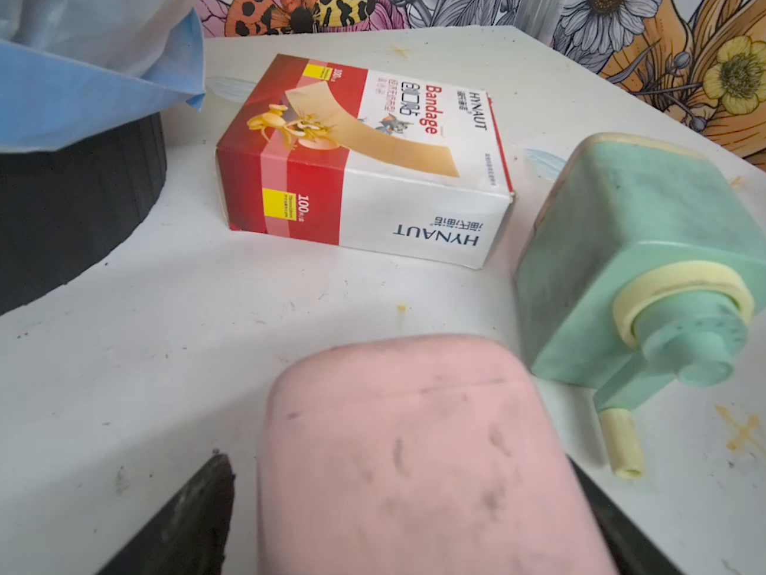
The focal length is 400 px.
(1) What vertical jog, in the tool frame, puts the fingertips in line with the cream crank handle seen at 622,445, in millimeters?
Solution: down 29
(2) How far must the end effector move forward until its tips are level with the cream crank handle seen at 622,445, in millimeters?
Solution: 32
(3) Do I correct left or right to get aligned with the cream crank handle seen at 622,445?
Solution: right
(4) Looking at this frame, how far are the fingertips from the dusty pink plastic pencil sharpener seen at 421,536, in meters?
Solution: 0.043
